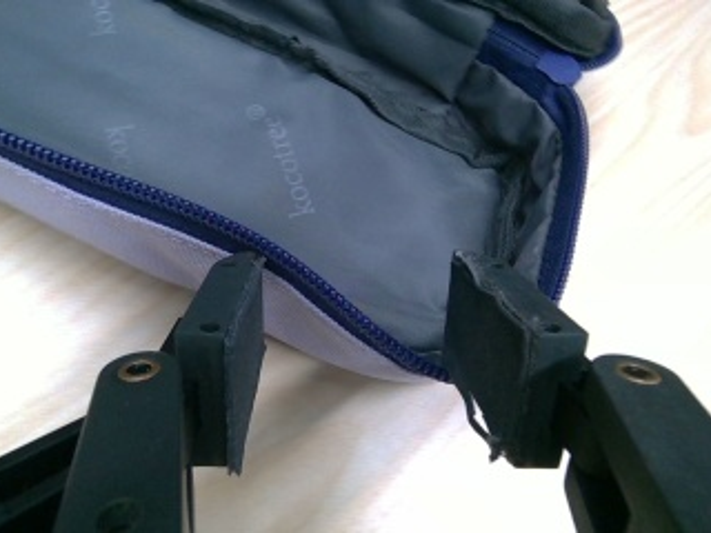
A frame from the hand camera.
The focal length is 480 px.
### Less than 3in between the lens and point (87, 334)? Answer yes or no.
no

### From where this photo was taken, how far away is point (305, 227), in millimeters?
156mm

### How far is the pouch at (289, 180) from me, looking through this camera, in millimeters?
163mm

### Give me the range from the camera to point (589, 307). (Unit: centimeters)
17.3cm

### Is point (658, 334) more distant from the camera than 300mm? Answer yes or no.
no

